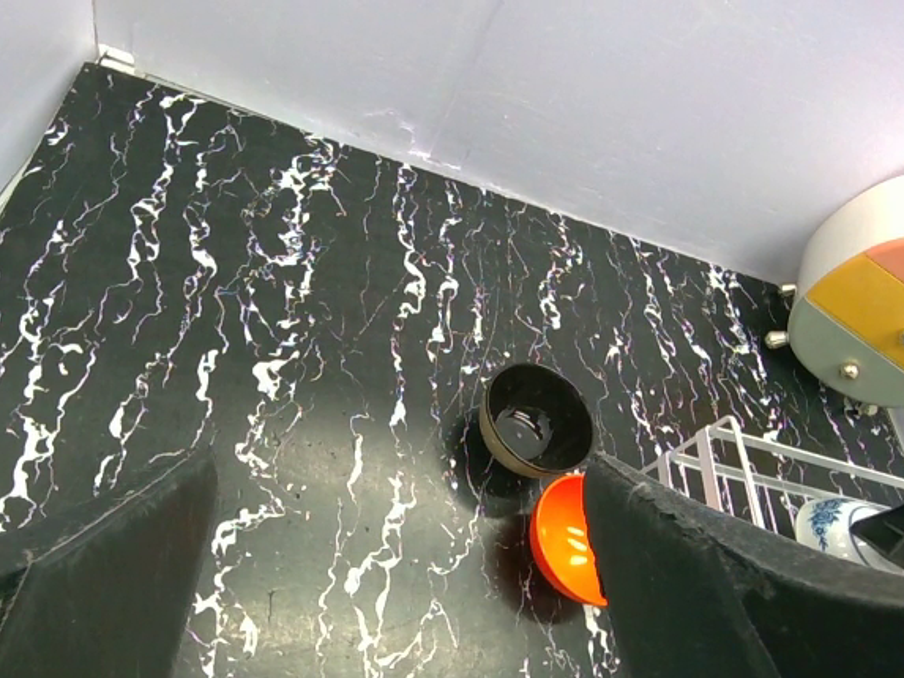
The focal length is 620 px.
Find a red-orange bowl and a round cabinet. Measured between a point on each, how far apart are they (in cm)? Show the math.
Red-orange bowl: at (562, 536), depth ≈ 54.8 cm
Round cabinet: at (866, 308), depth ≈ 71.9 cm
Offset in the image plane ≈ 46.2 cm
Depth offset = 71.9 - 54.8 = 17.1 cm
Distance = √(offset in the image plane² + depth offset²) = √(46.2² + 17.1²) = 49.3 cm
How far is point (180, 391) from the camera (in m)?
0.519
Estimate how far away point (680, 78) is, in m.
0.681
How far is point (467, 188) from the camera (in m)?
0.783
